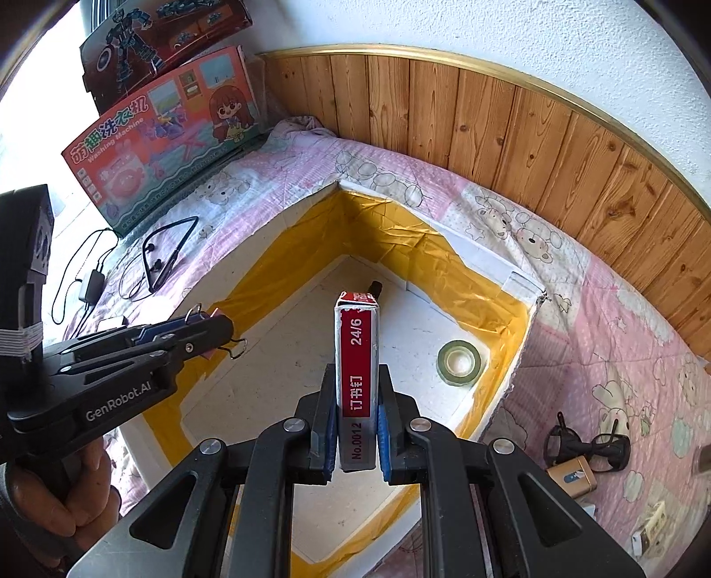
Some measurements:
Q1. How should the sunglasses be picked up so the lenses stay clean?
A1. Gently, by the frame.

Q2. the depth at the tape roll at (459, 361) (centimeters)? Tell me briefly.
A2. Looks like 26.8 centimeters.

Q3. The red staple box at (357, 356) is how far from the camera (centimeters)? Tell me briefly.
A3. 8.7 centimeters from the camera.

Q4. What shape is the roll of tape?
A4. The roll of tape is round, like a ring.

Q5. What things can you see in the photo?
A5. I can see a gripper holding a small red and white box, a large open box with yellow tape, a roll of tape, dark sunglasses, cables, colorful boxes, a hand and a patterned bedspread.

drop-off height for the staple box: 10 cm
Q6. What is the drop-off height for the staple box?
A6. The drop-off height for the staple box is 10 cm.

